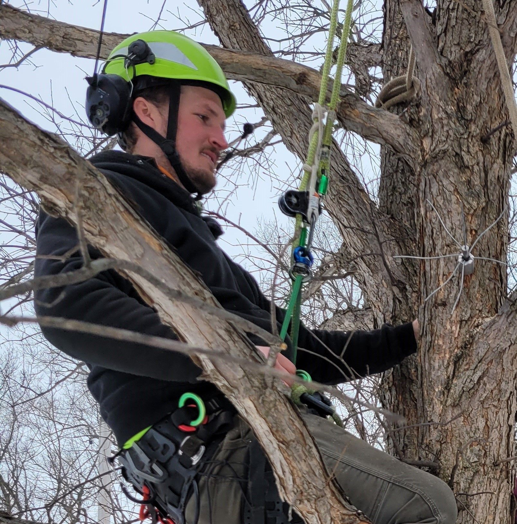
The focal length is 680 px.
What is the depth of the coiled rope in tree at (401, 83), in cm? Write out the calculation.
Endpoints: (412, 48), (375, 106)
Real span ≈ 28.0 cm
Span in pixels = √((412 - 375)² + (106 - 48)²) = 69 px
Distance from the camera = focal length × real span / span in pixels = 680 × 28.0 / 69 = 275.9 cm
